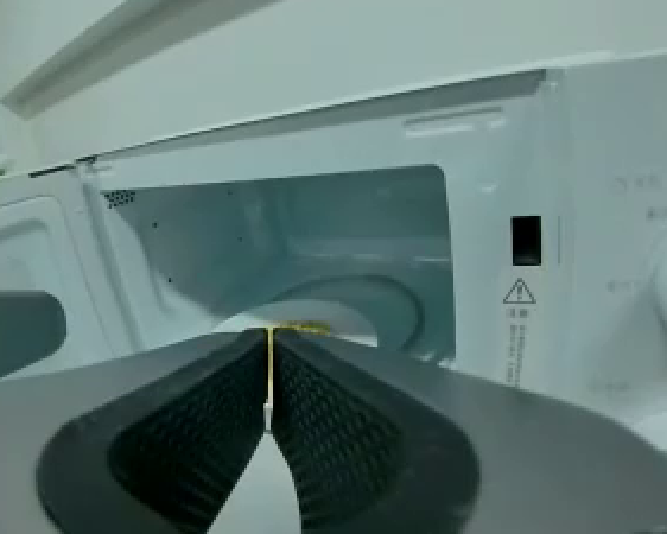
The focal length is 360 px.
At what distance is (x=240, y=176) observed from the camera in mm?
195

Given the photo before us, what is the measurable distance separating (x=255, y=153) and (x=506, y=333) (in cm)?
15.5

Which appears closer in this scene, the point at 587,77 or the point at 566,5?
the point at 587,77

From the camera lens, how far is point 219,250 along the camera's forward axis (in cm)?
45.1

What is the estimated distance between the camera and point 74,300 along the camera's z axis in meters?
0.276

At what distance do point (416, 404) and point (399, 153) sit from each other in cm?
10.7

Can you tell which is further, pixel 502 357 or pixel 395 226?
pixel 395 226

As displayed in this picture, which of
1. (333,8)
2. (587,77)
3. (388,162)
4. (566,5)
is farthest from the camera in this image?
(333,8)

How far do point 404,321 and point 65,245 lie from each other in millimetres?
316

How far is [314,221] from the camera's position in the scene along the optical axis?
523 mm

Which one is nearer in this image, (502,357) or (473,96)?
(473,96)

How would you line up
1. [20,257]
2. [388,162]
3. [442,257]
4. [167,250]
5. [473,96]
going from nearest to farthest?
1. [473,96]
2. [388,162]
3. [20,257]
4. [167,250]
5. [442,257]

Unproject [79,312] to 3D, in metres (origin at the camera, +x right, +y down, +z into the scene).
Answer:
(-0.220, 0.053, 0.282)

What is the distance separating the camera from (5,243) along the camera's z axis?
221mm

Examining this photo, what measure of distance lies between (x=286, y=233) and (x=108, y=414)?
483 millimetres

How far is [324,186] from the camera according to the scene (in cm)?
48.8

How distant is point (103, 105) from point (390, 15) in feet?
4.271

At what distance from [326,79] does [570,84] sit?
88.1 centimetres

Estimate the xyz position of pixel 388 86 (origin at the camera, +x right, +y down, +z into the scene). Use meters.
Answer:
(0.147, -0.431, 0.808)

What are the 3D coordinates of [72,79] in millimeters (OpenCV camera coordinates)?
(-1271, -840, 1288)

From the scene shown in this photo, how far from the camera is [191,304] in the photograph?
0.402 meters

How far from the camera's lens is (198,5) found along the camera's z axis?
87.7 cm

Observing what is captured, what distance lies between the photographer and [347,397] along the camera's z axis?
0.087m
